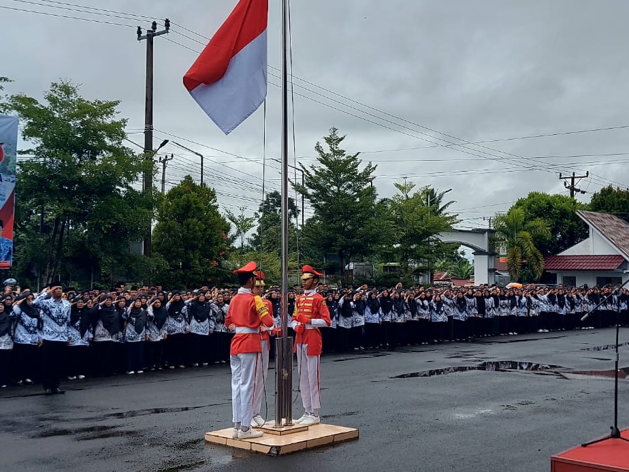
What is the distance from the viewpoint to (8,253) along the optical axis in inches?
783

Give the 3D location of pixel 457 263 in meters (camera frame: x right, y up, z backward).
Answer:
(12.91, -2.47, -66.99)

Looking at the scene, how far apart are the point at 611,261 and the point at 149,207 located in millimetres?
28802

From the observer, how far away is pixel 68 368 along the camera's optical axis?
15569 mm

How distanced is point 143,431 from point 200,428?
27.2 inches

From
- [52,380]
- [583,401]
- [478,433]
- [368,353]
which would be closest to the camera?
[478,433]

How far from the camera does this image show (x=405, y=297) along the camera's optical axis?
23.5m

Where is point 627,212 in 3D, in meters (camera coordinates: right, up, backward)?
(23.02, 1.68, -53.07)

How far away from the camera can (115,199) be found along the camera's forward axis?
24.4m

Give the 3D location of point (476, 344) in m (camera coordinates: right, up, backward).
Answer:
(5.04, -3.36, -22.98)

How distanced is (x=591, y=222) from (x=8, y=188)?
34.6 meters

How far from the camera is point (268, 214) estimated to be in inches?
2582

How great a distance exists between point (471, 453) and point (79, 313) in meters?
9.90

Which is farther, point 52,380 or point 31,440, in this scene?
point 52,380

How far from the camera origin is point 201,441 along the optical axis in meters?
9.05

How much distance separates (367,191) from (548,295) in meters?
8.86

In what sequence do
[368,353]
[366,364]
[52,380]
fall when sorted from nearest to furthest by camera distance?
1. [52,380]
2. [366,364]
3. [368,353]

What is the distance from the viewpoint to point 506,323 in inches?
1098

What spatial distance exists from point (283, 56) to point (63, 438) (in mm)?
5208

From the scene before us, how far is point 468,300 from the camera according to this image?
25.7 metres

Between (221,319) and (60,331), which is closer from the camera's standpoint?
(60,331)

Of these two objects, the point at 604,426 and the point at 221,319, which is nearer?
the point at 604,426

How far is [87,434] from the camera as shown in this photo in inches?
380
